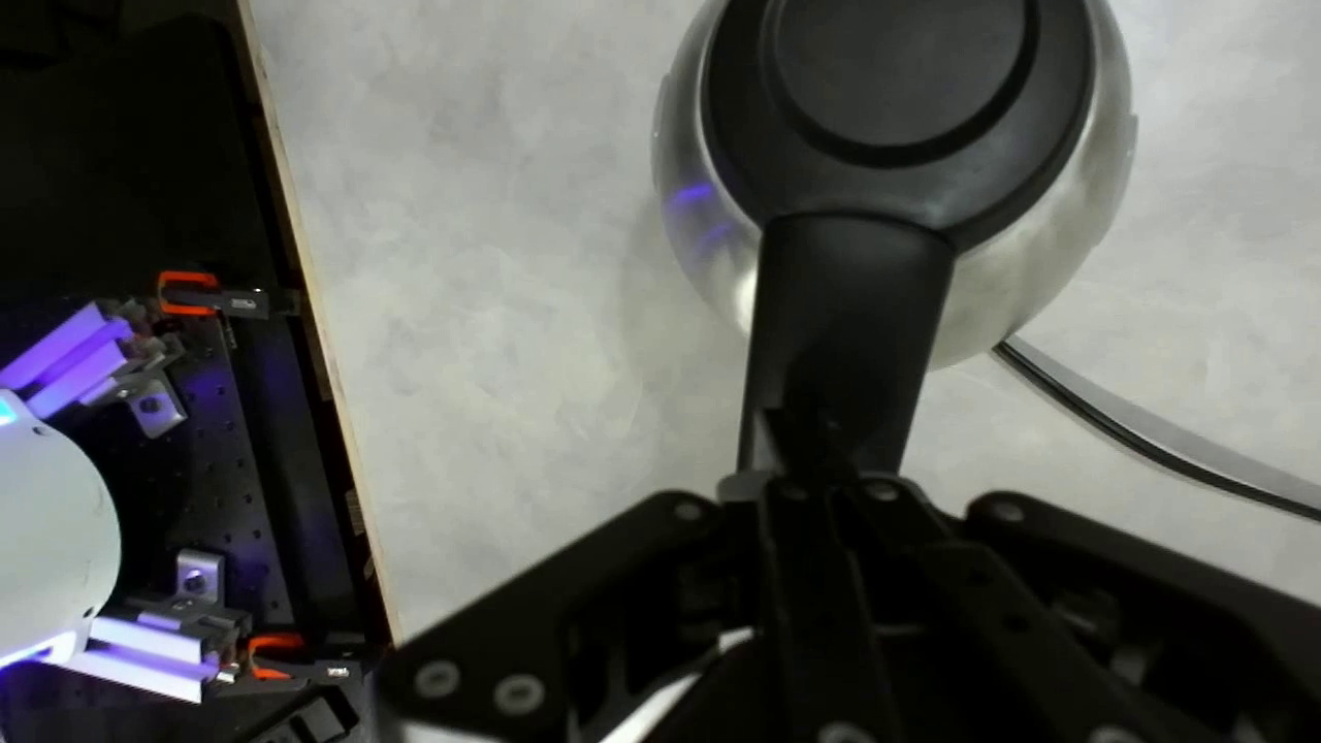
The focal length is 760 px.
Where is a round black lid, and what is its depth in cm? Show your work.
Position in the image: (896, 106)
Edge pixels: (704, 124), (1082, 124)
Apparent size = 1082 - 704 = 378 px
Real size: about 8.0 cm
Distance = focal length * real size / apparent size = 760 * 8.0 / 378 = 16.1 cm
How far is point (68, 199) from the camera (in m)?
0.513
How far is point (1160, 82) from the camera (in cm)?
34.6
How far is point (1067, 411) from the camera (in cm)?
37.1
